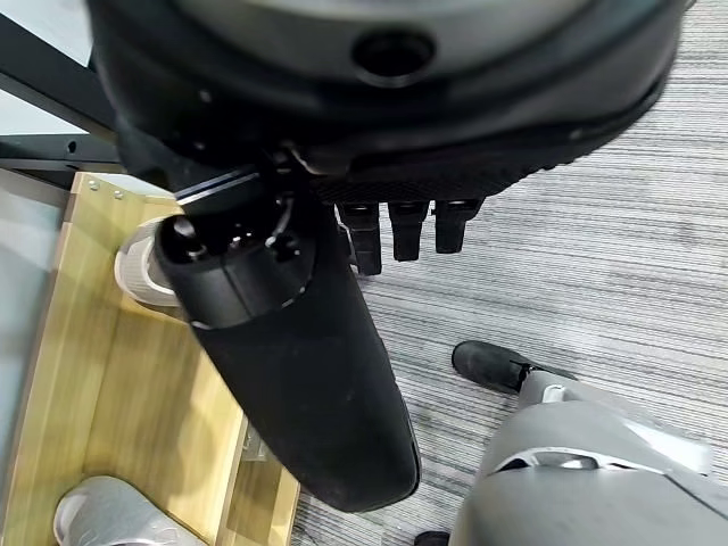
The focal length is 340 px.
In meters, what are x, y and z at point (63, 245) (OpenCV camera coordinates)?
(-0.345, -0.041, 0.395)

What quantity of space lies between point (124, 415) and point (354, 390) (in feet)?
1.559

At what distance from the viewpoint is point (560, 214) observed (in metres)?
0.574

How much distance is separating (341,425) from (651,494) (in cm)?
12.8

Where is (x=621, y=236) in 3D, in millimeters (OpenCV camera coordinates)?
(408, -71, 545)

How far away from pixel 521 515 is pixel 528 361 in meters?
0.477

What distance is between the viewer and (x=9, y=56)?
162mm

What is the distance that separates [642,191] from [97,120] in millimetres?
689

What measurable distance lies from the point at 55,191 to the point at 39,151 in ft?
0.501

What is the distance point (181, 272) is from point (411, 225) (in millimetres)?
95

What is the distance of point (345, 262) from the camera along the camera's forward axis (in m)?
0.075

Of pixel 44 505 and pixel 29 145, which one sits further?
pixel 44 505

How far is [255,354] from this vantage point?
0.225 ft

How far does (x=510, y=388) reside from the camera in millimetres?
545

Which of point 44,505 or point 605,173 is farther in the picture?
point 605,173

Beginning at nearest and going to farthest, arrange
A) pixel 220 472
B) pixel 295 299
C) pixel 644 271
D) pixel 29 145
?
pixel 295 299 < pixel 29 145 < pixel 220 472 < pixel 644 271

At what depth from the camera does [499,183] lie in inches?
2.85

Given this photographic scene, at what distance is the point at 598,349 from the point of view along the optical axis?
20.93 inches

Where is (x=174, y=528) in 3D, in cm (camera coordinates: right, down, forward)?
(-19.9, 26.2, 36.1)

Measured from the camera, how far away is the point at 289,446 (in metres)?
0.081

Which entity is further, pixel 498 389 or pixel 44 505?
pixel 498 389

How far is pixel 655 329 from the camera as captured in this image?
0.515 meters

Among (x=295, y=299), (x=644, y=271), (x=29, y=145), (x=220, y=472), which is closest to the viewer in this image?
(x=295, y=299)
